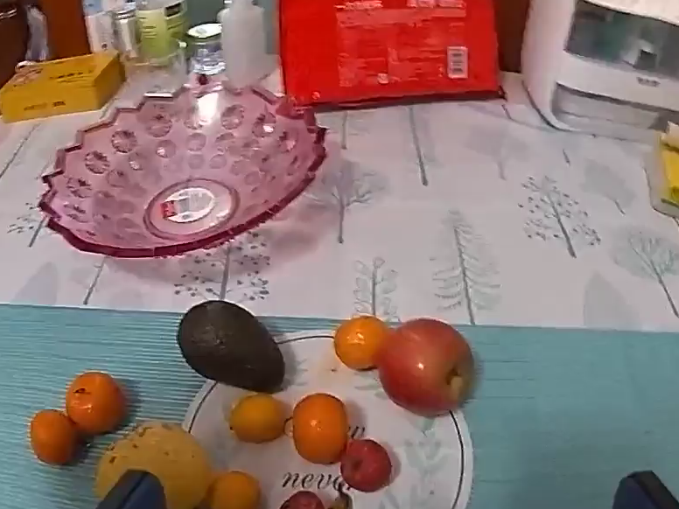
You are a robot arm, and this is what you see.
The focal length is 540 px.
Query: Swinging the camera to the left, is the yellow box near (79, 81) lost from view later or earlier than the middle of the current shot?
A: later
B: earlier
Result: A: later
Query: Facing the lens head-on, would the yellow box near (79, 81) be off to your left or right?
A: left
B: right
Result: B: right
